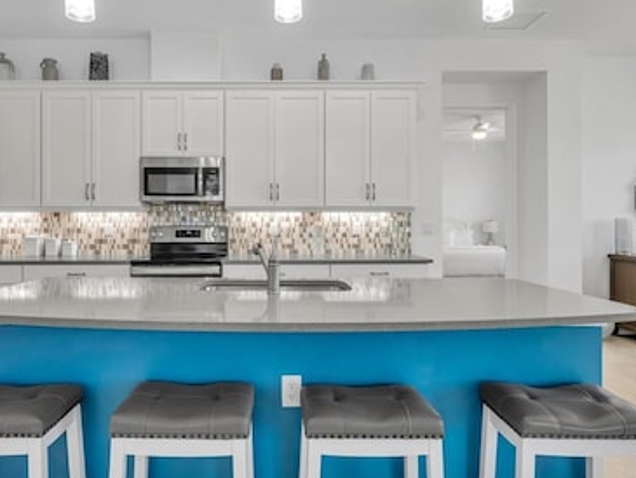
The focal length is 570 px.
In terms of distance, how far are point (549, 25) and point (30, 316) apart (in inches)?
189

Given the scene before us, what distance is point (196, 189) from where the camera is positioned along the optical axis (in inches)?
187

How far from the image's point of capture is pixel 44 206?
4.75 meters

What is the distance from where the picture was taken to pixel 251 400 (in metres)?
1.81

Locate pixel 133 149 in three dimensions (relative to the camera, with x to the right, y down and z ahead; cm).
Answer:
(-160, -78, 476)

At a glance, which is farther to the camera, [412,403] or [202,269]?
[202,269]

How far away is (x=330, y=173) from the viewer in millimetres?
4876

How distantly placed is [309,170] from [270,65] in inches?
43.9

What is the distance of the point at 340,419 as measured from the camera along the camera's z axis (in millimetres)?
1647

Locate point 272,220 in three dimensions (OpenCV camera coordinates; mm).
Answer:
(-424, -171, 5141)

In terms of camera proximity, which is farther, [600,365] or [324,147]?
[324,147]

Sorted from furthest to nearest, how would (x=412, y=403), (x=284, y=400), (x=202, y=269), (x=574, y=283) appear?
(x=574, y=283), (x=202, y=269), (x=284, y=400), (x=412, y=403)

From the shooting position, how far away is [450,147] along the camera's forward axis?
35.5 ft

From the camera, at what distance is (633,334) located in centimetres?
600

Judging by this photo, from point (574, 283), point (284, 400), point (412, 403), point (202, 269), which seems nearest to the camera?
point (412, 403)

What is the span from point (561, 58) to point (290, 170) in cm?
284

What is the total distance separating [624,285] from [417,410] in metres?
5.01

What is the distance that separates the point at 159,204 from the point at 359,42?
2379 millimetres

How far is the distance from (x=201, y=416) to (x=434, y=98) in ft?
14.2

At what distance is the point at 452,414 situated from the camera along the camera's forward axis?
2.15 m

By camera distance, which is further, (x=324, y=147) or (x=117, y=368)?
(x=324, y=147)

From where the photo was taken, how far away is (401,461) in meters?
2.14

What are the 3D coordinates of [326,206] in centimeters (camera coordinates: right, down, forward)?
(7, -28, 489)
